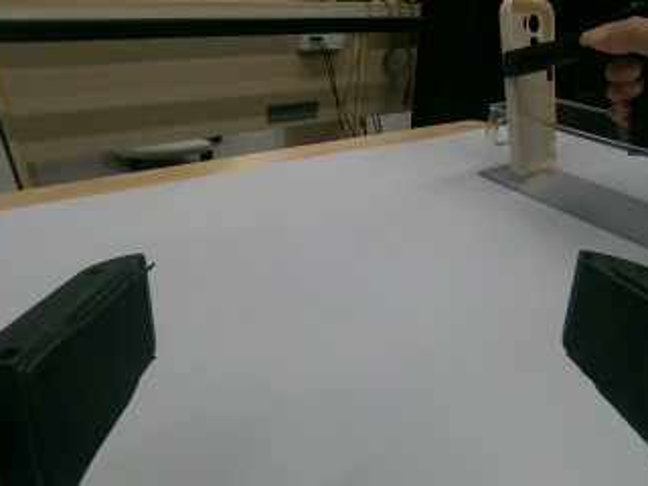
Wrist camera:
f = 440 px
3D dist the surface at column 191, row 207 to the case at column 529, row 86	334 millimeters.
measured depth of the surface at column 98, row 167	1887 millimeters.
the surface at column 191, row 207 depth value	379 millimeters.
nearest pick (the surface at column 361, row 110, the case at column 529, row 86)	The case at column 529, row 86.
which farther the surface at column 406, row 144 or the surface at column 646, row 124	The surface at column 406, row 144.
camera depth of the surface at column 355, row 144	579 millimeters.
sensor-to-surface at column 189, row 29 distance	1032 millimeters.
